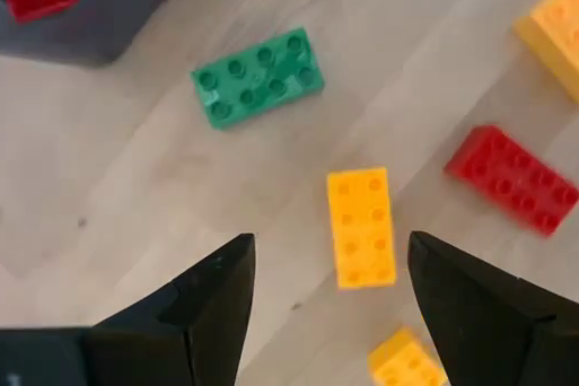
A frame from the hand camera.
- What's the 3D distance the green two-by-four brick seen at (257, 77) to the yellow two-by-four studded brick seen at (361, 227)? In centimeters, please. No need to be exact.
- 9 centimetres
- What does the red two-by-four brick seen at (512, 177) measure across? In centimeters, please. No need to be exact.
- 3 centimetres
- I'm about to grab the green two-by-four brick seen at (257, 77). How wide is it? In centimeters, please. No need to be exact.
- 3 centimetres
